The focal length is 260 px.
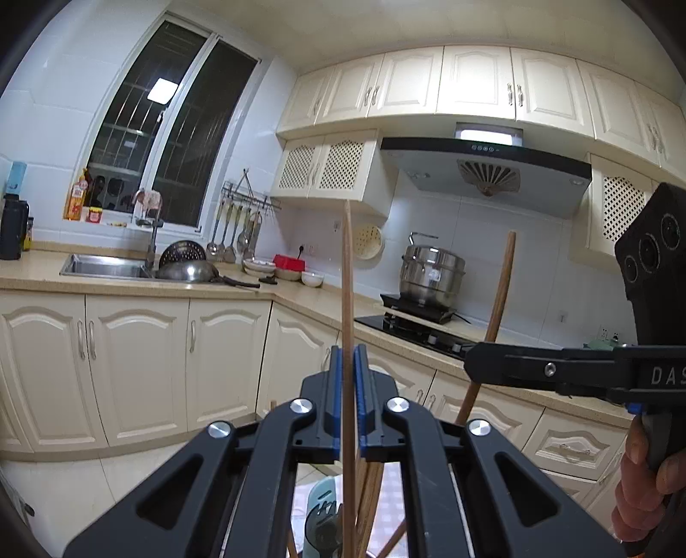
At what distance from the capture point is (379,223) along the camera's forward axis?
1.57 metres

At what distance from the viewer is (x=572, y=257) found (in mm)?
963

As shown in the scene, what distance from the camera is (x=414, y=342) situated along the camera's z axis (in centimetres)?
91.5

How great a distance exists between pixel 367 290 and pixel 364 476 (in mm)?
1482

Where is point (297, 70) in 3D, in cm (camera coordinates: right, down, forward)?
(-36.3, -163.1, 147.1)

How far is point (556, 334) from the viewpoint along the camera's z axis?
1.00 meters

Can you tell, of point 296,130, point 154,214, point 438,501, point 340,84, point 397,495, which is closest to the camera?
point 438,501

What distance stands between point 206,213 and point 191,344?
2.906ft

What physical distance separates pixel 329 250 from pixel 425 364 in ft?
3.78

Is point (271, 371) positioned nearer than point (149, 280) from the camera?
No

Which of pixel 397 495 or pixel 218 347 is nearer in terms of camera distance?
pixel 397 495

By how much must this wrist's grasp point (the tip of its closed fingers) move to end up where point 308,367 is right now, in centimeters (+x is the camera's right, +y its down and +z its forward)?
(-16.0, 31.2, 97.2)

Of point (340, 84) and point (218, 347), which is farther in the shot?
point (340, 84)

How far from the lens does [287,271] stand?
1713 millimetres

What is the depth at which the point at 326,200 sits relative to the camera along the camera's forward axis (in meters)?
1.47

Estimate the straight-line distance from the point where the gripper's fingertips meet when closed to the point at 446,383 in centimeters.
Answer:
77.5

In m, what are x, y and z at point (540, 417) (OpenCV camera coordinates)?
(0.614, 0.411, 0.585)

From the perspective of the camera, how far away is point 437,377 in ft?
2.61

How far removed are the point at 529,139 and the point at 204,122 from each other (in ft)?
5.85

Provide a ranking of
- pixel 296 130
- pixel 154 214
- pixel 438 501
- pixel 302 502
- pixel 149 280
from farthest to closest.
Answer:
pixel 296 130, pixel 154 214, pixel 149 280, pixel 302 502, pixel 438 501

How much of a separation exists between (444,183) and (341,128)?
0.67m

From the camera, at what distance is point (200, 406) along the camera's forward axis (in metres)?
1.01

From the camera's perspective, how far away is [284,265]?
5.691ft

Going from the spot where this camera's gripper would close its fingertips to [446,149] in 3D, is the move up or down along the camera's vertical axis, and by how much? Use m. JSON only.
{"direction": "up", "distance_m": 0.574}

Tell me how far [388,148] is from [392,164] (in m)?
0.43

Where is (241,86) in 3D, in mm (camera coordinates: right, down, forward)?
(-708, -1363, 1302)

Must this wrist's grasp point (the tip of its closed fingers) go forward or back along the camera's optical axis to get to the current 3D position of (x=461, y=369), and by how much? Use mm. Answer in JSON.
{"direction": "forward", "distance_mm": 620}
